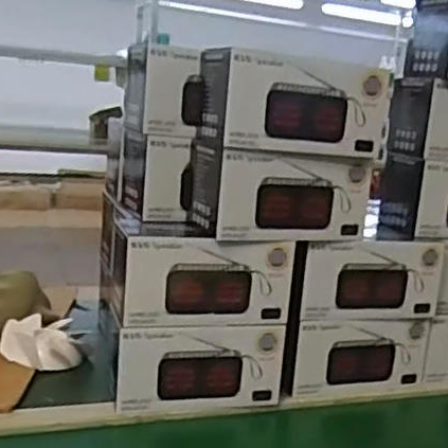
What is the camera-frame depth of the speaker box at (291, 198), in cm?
84.8
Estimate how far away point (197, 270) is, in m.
0.790
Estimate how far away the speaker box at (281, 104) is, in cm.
82.2
